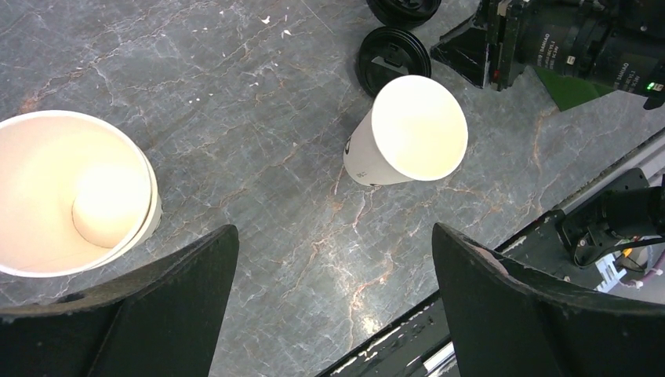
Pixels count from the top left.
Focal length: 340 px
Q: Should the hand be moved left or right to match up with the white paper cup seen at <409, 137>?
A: right
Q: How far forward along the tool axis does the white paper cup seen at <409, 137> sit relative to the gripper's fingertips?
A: 12.7 cm
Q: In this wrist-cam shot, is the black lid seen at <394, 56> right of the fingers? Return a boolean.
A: true
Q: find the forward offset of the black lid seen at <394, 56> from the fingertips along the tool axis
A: 29.0 cm
